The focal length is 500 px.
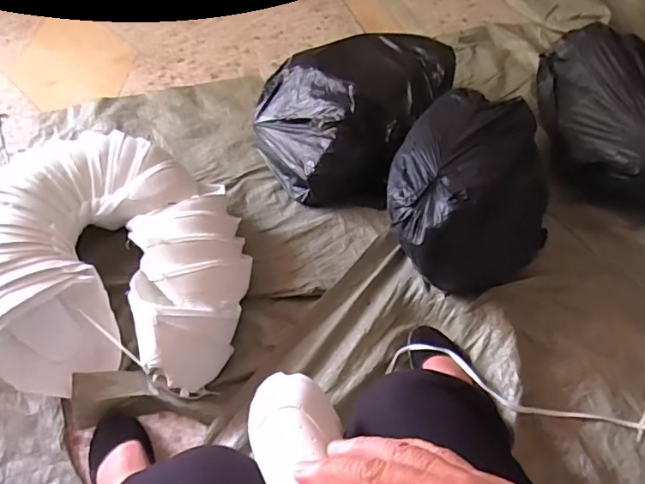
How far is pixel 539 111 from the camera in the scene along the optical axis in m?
1.262

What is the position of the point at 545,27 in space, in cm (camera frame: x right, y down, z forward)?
(68.6, -65.9, 149.9)

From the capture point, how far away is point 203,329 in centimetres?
84.1

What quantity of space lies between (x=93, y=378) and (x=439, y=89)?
87.6cm

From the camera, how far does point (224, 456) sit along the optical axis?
1.169 feet

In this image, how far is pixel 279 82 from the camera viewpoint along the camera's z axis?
112.1 cm

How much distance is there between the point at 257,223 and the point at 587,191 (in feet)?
2.356

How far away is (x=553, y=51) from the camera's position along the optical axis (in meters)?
1.230

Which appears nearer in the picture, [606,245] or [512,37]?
[606,245]

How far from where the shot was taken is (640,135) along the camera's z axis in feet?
3.341

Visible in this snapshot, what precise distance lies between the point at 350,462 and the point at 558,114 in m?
1.131

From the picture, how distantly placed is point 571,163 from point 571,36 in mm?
352

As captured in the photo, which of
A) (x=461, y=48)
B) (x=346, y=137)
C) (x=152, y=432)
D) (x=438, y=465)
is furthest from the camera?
(x=461, y=48)

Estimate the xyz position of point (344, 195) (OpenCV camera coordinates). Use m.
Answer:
(0.047, -0.098, 1.051)

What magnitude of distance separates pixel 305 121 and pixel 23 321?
635mm

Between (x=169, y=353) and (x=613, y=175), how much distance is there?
3.047 feet

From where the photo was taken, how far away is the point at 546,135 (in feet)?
3.826

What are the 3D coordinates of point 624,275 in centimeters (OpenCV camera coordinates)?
(62.9, 7.0, 100.3)

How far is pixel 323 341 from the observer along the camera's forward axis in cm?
89.3

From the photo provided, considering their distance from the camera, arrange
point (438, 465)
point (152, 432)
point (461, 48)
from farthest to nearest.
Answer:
point (461, 48) > point (152, 432) > point (438, 465)

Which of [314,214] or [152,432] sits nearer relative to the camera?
[152,432]

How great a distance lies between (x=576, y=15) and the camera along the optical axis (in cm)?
150.6

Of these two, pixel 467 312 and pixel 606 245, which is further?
pixel 606 245
